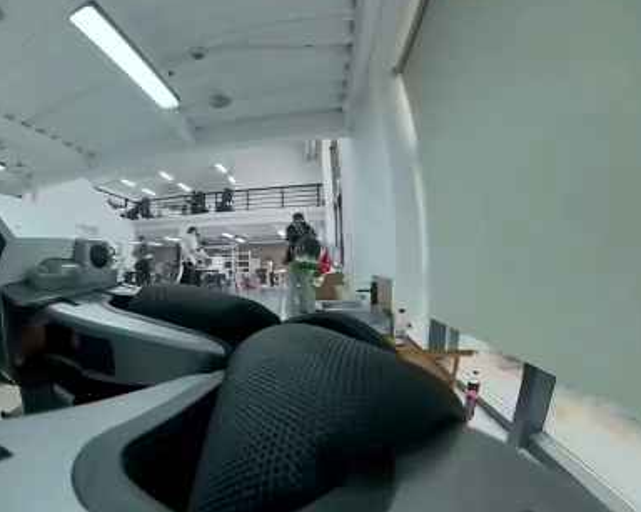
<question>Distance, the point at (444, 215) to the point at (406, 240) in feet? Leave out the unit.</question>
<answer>1.3</answer>
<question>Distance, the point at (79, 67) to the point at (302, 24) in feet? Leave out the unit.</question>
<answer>8.0</answer>
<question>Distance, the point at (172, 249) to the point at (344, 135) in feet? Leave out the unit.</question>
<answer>11.3</answer>
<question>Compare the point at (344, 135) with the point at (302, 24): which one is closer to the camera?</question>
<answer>point at (302, 24)</answer>
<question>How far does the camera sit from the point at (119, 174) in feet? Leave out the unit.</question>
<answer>11.3</answer>
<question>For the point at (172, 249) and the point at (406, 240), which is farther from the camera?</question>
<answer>point at (172, 249)</answer>
